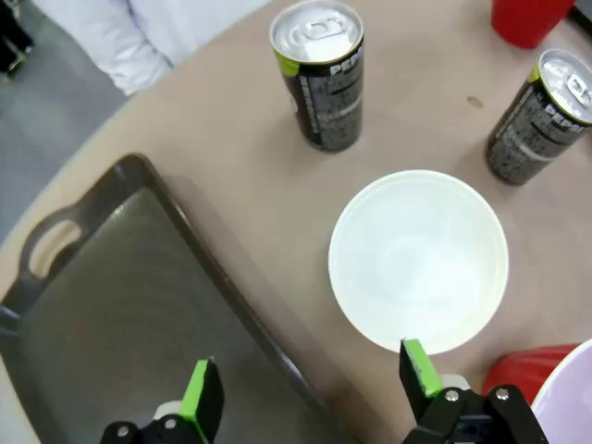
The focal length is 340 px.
I want to know how far the spot at (29, 272) is from the camera.
Answer:
About 0.251 m.
the spot at (343, 127) further than 0.1 m from cam
Answer:
Yes.
Find the table. Give the pixel, then the depth in metres. Answer "not visible" if you can't see it.
Answer:
(230, 120), 0.272 m
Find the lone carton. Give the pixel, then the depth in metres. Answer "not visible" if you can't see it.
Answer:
not visible
